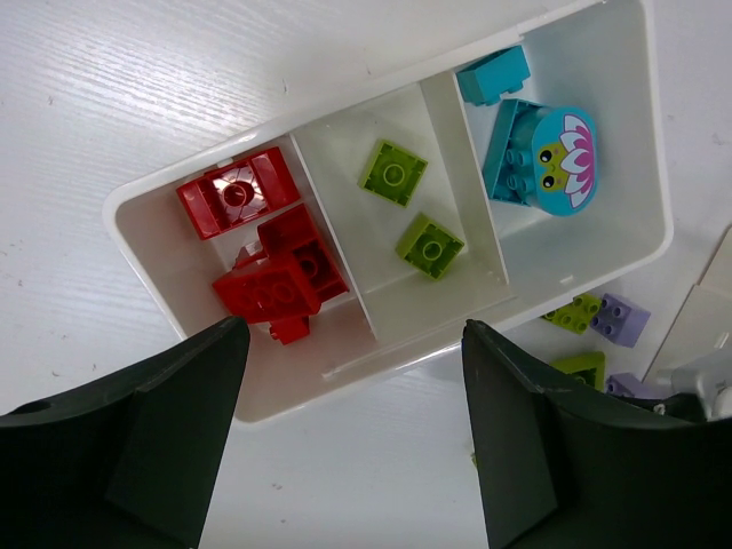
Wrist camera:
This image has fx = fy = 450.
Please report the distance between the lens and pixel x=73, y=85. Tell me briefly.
The photo places pixel x=73, y=85 at a depth of 25.2 centimeters.
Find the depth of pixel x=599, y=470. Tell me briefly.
Pixel x=599, y=470 appears at a camera distance of 5.5 centimeters.
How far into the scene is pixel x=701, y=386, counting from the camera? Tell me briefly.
The distance from the camera to pixel x=701, y=386 is 20.2 centimeters.
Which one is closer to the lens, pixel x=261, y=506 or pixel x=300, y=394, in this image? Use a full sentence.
Looking at pixel x=261, y=506 and pixel x=300, y=394, what sits nearer the lens is pixel x=300, y=394.
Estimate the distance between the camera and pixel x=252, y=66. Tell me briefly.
Measured from the camera, pixel x=252, y=66 is 26.4 centimeters away.
